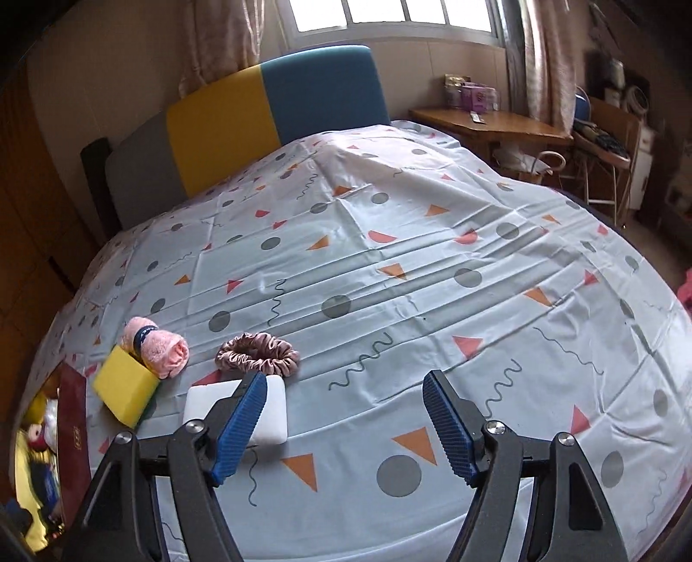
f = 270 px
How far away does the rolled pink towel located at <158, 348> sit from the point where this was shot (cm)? 22.8cm.
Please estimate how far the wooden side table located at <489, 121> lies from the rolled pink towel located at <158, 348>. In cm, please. 108.5cm.
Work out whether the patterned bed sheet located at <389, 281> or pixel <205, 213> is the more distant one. Pixel <205, 213>.
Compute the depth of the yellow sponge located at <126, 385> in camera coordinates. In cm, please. 20.7cm.
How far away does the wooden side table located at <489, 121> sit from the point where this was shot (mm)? 674mm.
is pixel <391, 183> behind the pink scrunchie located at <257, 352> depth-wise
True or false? True.
